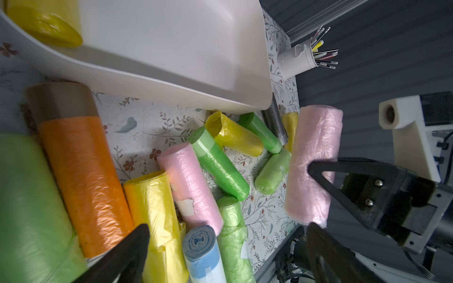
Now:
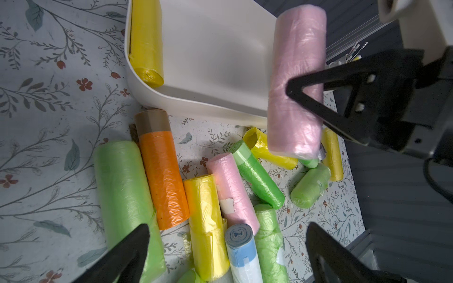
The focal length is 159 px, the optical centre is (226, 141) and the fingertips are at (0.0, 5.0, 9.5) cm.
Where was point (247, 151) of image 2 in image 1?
[210, 140]
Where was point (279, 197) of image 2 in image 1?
[244, 188]
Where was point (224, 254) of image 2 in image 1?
[181, 266]
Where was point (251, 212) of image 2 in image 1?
[214, 210]
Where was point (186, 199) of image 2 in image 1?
[127, 209]
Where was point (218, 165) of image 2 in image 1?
[172, 161]
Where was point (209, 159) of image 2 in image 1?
[162, 151]
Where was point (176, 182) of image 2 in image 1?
[110, 190]
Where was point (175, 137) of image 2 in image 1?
[109, 124]
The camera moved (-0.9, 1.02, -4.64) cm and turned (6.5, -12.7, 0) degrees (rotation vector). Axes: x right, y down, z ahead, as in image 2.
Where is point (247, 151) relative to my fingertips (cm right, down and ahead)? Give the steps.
Same point in image 1: (210, 140)
Lens distortion: small
With the camera's turn undone = (210, 140) rotated by (-6.5, 12.7, 0) degrees = (245, 158)
Disparity in y = 158 - 151 = 7 px, too small to triangulate
Estimated depth ~ 29.4 cm
Right of the camera = (x - centre x) * depth / focal length = (247 - 226) * 29.4 / 159 = 3.9 cm
Down from the camera = (y - centre y) * depth / focal length = (151 - 141) * 29.4 / 159 = 1.8 cm
From the fingertips = (right, down, depth) - fingertips = (3.9, 1.8, 29.4) - (0.0, 5.0, 9.5) = (3.9, -3.2, 19.9) cm
Between the fingers? no
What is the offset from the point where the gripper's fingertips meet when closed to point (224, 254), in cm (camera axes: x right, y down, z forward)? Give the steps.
Same point in image 1: (181, 266)
Lens distortion: small
With the camera's turn undone = (181, 266) rotated by (-6.5, 12.7, 0) degrees = (215, 292)
Disparity in y = 292 - 254 = 38 px
Pixels from centre = 292 - 141 = 151 px
Depth = (focal length * move down - pixels from centre * move ahead) / disparity = (159 * 1.02 - 151 * (-4.64)) / 38 = (162.18 - (-700.64)) / 38 = 862.82 / 38 = 22.7 cm
Right of the camera ~ -0.3 cm
Down from the camera ~ 15.1 cm
From the fingertips = (right, down, depth) - fingertips = (-0.3, 15.1, 22.7) - (0.0, 5.0, 9.5) = (-0.3, 10.1, 13.2) cm
Between the fingers? no
